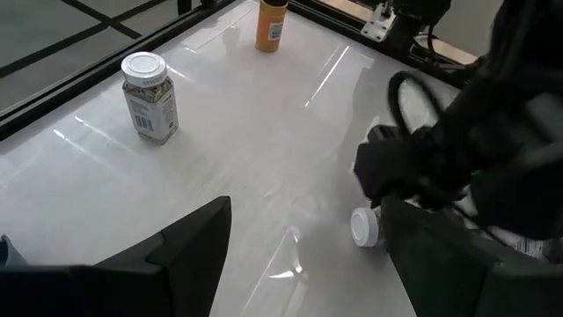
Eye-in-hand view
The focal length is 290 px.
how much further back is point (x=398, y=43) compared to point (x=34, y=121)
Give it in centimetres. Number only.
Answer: 24.1
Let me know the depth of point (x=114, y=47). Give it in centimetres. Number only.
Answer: 178.3
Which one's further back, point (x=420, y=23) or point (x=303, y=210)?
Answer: point (x=420, y=23)
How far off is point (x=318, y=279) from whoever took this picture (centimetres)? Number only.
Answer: 31.5
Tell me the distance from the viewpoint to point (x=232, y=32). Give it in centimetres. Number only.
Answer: 56.4
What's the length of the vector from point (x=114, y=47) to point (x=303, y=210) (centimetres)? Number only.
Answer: 195.6
